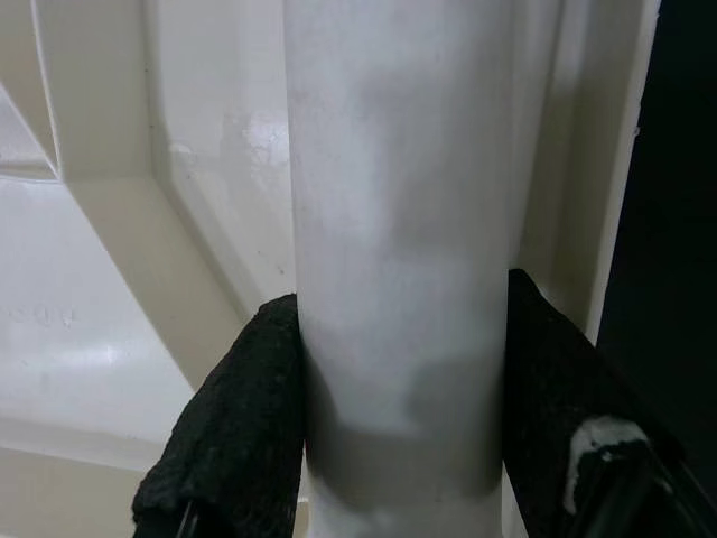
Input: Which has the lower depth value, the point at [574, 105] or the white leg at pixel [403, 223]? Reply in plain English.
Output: Of the point at [574, 105] and the white leg at pixel [403, 223], nearest the camera position is the white leg at pixel [403, 223].
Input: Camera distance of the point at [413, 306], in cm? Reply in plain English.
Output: The range from the camera to the point at [413, 306] is 6.7 cm.
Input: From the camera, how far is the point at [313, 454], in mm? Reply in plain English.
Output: From where the picture was taken, the point at [313, 454] is about 80 mm away.
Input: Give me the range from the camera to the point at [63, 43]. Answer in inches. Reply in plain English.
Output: The point at [63, 43] appears at a camera distance of 4.6 in.
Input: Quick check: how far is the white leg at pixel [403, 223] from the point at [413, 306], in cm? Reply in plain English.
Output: A straight line from the white leg at pixel [403, 223] to the point at [413, 306] would be 1.2 cm long.
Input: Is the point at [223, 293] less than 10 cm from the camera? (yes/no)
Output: No.
